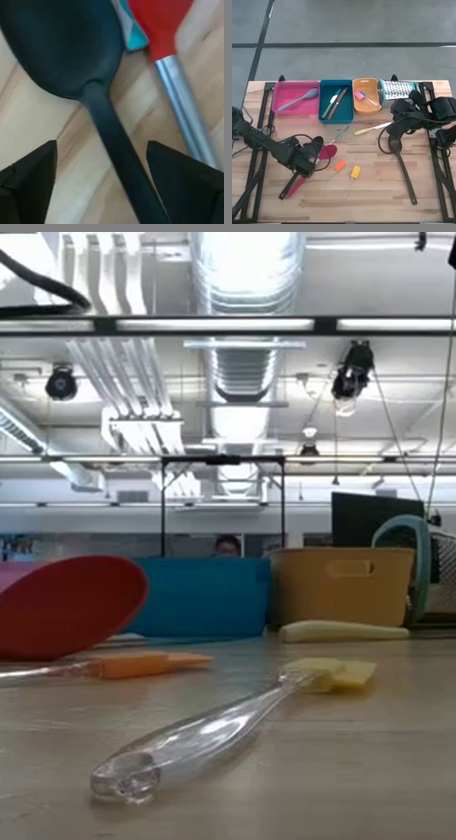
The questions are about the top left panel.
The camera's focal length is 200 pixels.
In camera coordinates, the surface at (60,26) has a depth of 13cm.
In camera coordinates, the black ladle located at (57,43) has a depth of 13cm.
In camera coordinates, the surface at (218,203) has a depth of 6cm.
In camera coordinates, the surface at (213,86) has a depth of 14cm.
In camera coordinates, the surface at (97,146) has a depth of 15cm.
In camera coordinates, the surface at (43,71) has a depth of 13cm.
